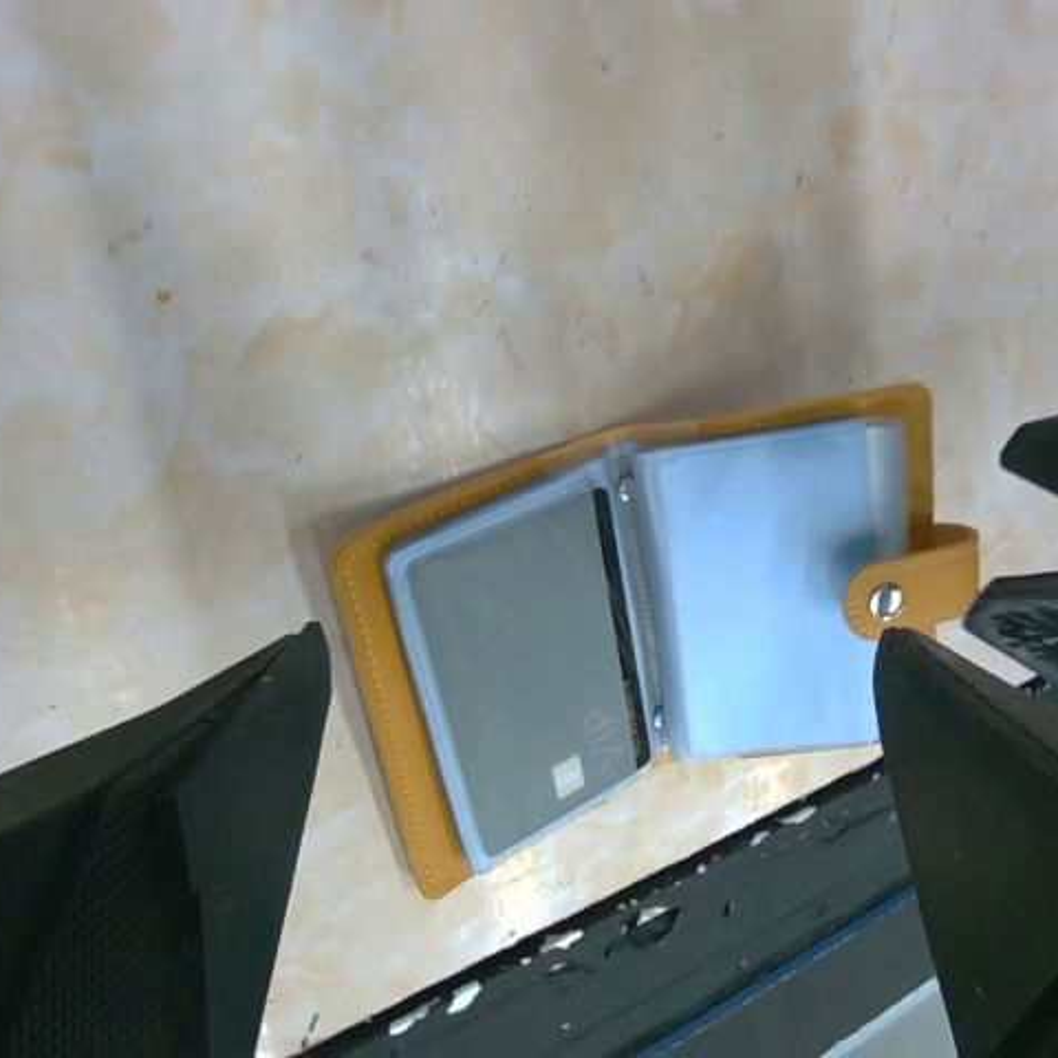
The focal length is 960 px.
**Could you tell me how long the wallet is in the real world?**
Estimated 0.145 m.

